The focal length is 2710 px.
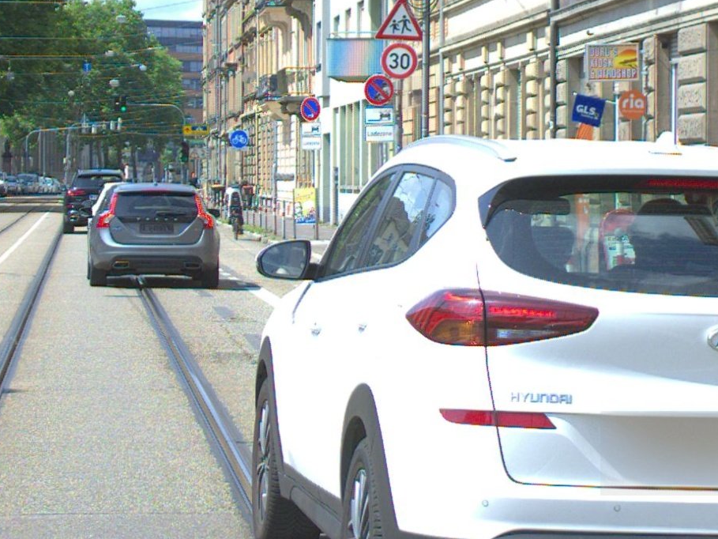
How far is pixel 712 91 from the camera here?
1324 inches

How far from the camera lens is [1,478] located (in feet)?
44.1

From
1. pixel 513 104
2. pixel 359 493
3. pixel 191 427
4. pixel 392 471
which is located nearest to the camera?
pixel 392 471

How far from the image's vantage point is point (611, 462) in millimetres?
7209

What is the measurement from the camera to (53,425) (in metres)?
16.4

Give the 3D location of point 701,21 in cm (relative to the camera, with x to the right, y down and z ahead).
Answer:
(435, -312, 3445)

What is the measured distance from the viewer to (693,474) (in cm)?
720

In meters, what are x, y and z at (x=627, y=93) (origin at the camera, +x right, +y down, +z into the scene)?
(3.92, -2.55, 39.58)

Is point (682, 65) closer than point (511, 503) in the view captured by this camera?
No

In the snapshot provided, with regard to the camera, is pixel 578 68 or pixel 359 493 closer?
pixel 359 493

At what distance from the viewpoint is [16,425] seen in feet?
53.7

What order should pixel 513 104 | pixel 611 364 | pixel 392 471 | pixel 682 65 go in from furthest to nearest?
1. pixel 513 104
2. pixel 682 65
3. pixel 392 471
4. pixel 611 364

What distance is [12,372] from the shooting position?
20412mm

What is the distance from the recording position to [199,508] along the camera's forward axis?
12353 mm

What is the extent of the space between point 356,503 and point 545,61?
38.5m

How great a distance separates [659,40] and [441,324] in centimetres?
3001

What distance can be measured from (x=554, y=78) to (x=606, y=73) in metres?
9.35

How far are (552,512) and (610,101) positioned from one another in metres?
30.6

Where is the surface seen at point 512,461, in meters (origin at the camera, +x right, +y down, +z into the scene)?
(0.41, 0.51, 7.25)

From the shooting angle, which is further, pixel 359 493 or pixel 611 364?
pixel 359 493

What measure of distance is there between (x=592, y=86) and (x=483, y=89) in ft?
37.7

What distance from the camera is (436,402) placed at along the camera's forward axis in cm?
747

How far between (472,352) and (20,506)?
18.1 ft
